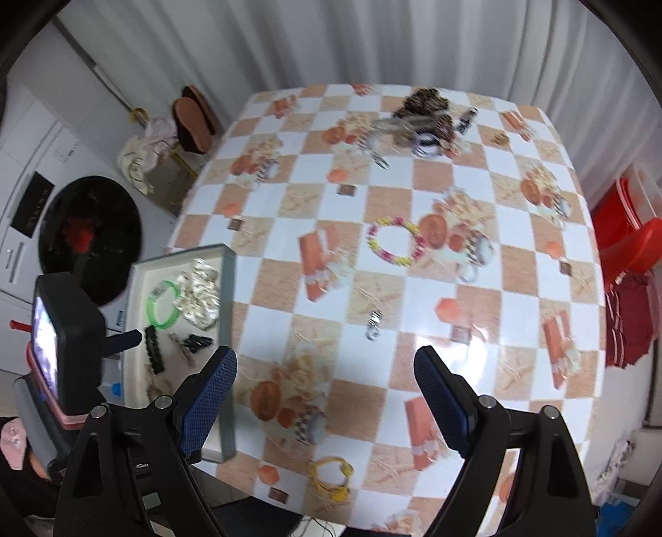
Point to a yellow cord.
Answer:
(331, 475)

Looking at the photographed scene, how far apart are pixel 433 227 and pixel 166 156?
2.932 ft

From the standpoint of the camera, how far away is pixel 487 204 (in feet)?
0.983

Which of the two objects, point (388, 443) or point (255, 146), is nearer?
point (388, 443)

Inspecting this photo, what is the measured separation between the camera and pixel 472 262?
0.281m

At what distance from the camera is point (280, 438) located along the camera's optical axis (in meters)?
0.265

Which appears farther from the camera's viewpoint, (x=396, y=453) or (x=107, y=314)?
(x=107, y=314)

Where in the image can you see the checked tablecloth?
(414, 289)

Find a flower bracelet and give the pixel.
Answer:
(395, 244)

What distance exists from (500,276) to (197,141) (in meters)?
0.930

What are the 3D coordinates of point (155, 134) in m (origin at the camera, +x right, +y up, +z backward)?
(-0.618, 0.541, -0.660)

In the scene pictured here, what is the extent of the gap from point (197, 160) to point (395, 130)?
3.497ft

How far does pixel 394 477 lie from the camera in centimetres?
22.2

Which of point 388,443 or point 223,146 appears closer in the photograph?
point 388,443

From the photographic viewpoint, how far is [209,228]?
38.4cm

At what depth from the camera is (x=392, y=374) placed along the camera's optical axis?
26.5cm

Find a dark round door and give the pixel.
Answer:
[89,236]

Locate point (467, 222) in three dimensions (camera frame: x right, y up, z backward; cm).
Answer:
(19.3, 8.1, -29.9)

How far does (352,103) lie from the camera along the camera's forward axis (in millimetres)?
425

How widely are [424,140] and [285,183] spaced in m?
0.240

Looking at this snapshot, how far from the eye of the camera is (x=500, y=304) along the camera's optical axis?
0.258 metres
